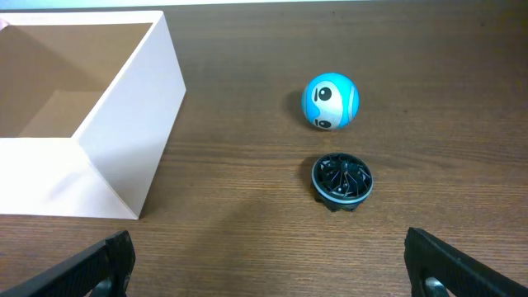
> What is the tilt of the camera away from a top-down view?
41 deg.
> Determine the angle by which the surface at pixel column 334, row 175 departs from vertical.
82 deg.
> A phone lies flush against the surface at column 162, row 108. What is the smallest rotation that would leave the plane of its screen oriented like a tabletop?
90 deg.
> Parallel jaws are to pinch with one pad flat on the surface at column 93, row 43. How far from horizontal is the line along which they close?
0 deg.
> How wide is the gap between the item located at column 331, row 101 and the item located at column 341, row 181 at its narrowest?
4 cm.
